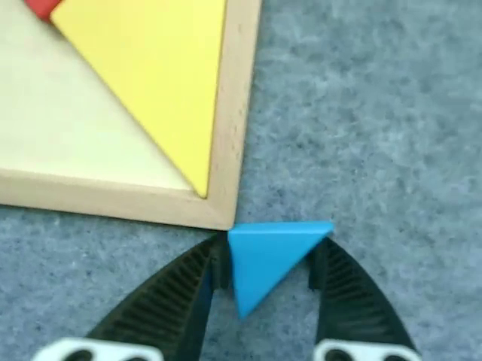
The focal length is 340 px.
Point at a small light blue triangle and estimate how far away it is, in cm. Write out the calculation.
Pixel: (269, 249)
Endpoints: (241, 224), (288, 272)
Span in the image = sqrt((288 - 241)^2 + (272 - 224)^2) = 67 px
True span ≈ 2.1 cm
Distance from the camera = focal length * true span / span in the image = 340 * 2.1 / 67 = 10.7 cm
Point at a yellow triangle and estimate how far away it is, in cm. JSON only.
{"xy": [151, 76], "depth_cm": 9.6}
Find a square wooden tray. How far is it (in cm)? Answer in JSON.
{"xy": [239, 113], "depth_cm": 9.7}
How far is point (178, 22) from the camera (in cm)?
9.1
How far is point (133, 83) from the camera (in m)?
0.10
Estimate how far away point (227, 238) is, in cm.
11.2
